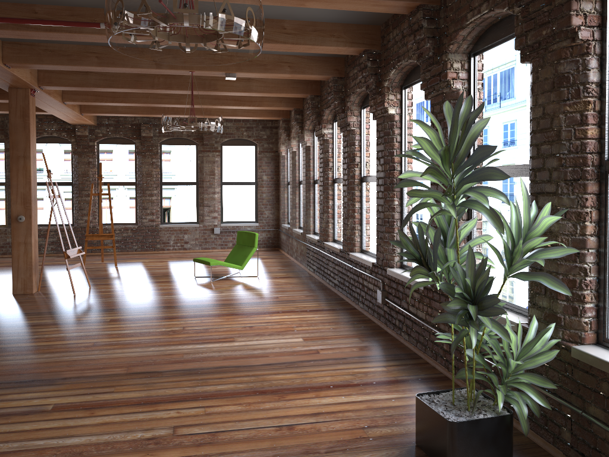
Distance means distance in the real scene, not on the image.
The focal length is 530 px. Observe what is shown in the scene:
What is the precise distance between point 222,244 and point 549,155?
10812 millimetres

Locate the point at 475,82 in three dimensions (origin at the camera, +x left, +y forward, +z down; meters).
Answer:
(-1.41, 4.33, -1.00)

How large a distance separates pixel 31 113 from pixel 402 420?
7045mm

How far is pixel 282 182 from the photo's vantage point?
13.1 metres

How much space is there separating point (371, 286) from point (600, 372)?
3704mm

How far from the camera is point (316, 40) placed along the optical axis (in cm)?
573

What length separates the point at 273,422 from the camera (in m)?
3.56

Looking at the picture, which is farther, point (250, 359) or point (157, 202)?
point (157, 202)

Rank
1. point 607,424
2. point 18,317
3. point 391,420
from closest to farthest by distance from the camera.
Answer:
point 607,424
point 391,420
point 18,317

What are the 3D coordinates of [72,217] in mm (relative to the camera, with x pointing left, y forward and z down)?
(5602, 12707, 322)

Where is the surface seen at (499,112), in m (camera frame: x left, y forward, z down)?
(-1.49, 4.01, -0.69)

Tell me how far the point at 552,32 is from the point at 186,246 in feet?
36.6

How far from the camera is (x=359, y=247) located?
731cm

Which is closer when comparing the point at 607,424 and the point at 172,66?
the point at 607,424

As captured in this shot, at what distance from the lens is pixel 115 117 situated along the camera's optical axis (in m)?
12.6

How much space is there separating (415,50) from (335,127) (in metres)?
4.05

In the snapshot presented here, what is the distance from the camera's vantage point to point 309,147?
33.3 ft

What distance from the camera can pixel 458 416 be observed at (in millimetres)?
3003

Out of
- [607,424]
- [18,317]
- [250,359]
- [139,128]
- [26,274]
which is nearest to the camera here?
[607,424]

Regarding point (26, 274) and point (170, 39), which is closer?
point (170, 39)

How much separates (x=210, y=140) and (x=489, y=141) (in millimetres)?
9719

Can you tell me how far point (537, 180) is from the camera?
326 centimetres

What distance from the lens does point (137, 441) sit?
330 cm
